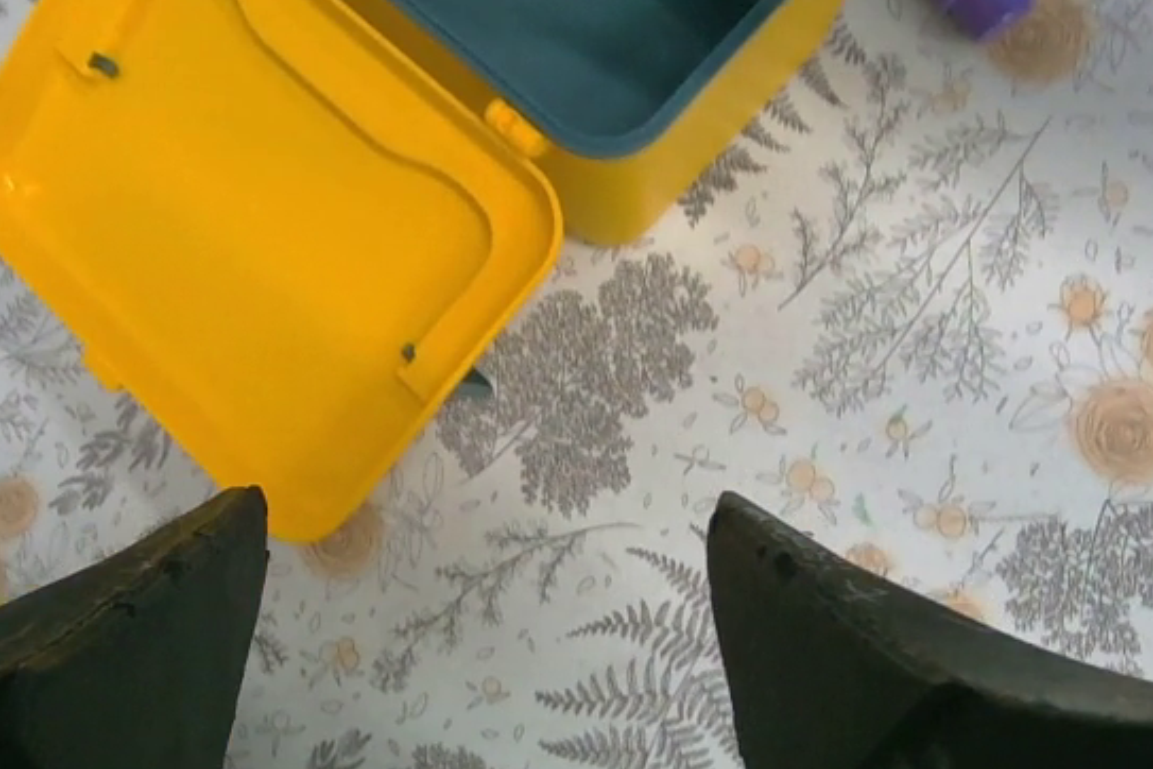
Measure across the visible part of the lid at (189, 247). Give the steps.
Actual size: about 16.1 cm
Edge pixels: (91, 366), (371, 31)
Size in pixels = sqrt((371 - 91)^2 + (366 - 31)^2) = 437 px
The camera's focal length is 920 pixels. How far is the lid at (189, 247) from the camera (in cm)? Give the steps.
Depth = focal length * actual size / size in pixels = 920 * 16.1 / 437 = 33.9 cm
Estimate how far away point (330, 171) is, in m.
0.331
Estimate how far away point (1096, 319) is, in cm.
36.8
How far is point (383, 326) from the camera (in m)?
0.329
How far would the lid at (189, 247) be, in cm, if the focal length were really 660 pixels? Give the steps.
Depth = focal length * actual size / size in pixels = 660 * 16.1 / 437 = 24.3 cm
